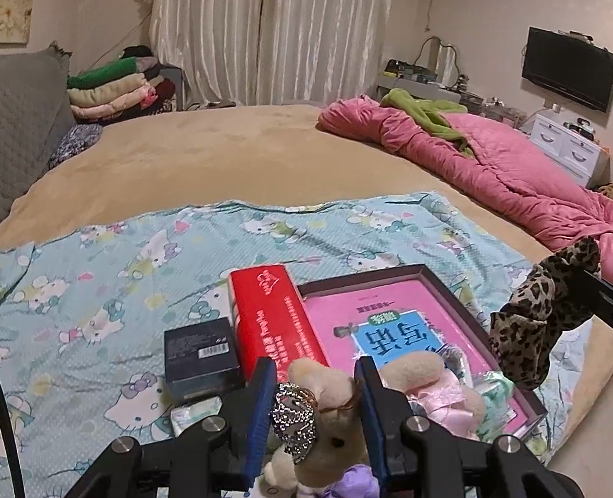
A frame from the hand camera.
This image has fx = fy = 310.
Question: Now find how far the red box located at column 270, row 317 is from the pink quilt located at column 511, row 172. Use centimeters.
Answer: 91 cm

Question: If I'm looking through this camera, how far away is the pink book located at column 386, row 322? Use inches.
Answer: 16 in

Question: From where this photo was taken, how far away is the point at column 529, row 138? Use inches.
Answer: 65 in

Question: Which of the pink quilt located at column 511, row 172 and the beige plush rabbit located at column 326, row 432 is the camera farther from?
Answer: the pink quilt

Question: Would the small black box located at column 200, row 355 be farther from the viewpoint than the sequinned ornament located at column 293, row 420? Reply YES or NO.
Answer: YES

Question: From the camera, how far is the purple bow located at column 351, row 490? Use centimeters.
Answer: 19 cm

